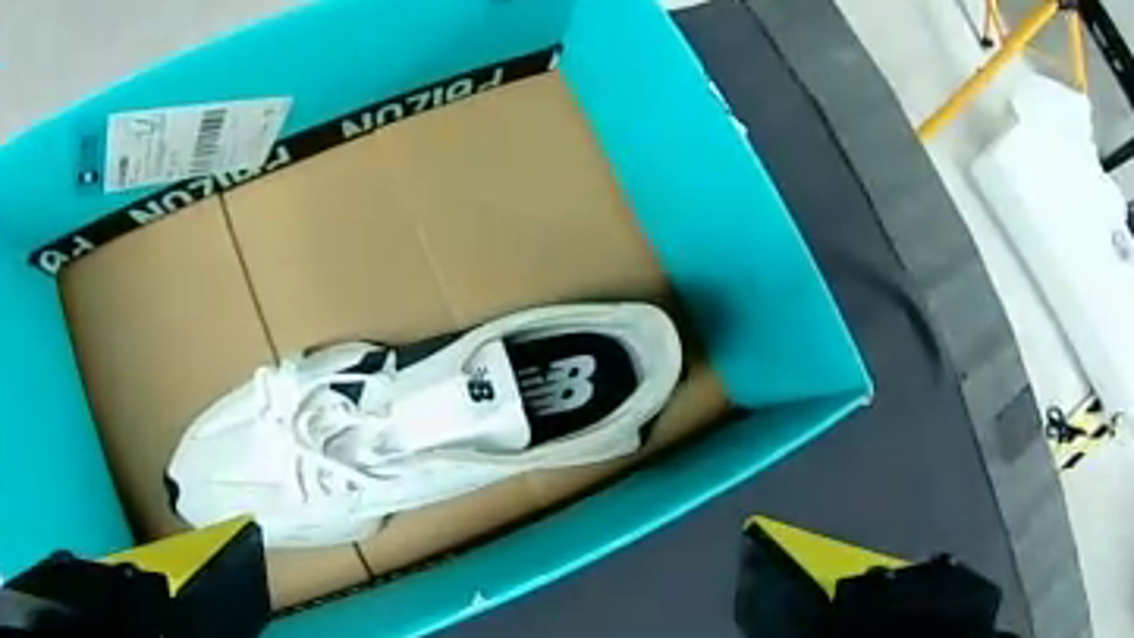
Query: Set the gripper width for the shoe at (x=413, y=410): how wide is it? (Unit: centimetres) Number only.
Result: 7.9
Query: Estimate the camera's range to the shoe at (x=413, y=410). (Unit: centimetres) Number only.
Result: 30.7
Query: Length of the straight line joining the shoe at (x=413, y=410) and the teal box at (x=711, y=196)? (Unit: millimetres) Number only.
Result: 188
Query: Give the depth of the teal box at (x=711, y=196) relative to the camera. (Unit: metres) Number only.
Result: 0.336
